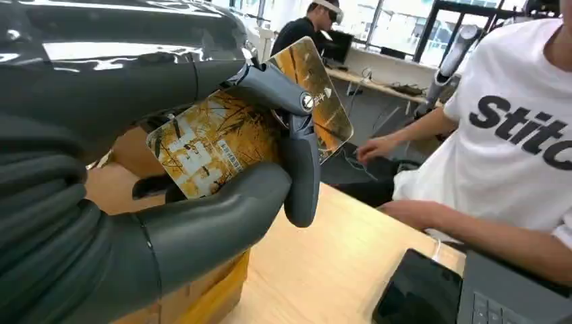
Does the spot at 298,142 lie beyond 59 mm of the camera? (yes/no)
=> Yes.
